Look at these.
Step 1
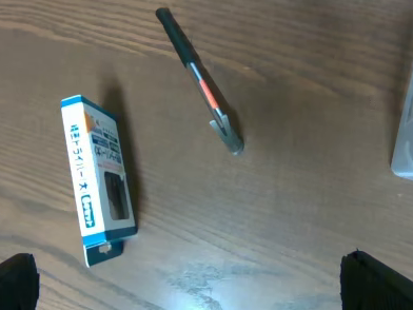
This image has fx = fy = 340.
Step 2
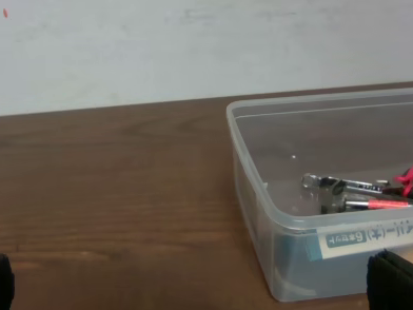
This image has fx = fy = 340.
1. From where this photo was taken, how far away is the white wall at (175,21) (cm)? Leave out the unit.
54.0
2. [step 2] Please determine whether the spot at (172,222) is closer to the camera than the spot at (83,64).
yes
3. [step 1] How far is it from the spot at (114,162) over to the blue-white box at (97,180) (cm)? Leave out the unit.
4.9
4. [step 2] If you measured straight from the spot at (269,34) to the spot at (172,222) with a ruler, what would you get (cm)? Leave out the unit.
38.0
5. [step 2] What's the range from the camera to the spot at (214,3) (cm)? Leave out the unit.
53.6
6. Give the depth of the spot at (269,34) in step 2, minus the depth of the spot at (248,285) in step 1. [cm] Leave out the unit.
24.4
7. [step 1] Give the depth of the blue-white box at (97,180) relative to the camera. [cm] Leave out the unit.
29.2
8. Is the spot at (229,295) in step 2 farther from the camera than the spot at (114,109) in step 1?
no
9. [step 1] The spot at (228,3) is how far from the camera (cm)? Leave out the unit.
38.1
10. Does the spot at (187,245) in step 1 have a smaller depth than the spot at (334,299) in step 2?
no
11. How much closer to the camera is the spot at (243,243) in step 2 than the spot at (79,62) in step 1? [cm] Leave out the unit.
6.5
